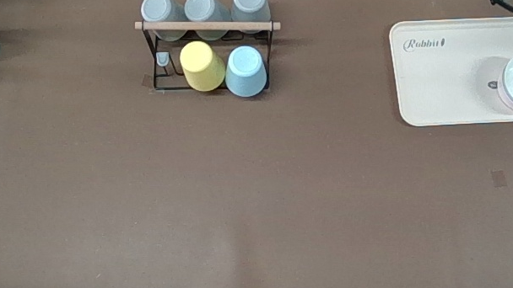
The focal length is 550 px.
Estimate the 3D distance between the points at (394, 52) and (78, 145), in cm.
65.9
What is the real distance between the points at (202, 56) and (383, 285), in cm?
52.5
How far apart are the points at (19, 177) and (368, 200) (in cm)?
66.2
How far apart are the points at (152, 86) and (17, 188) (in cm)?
31.9
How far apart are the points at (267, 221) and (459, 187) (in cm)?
37.0
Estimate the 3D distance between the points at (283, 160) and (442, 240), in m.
0.324
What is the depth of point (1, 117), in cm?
108.7
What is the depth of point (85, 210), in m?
1.031
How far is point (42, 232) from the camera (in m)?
1.014
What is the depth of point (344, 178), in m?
1.049
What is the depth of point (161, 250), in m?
1.007
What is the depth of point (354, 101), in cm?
110.0
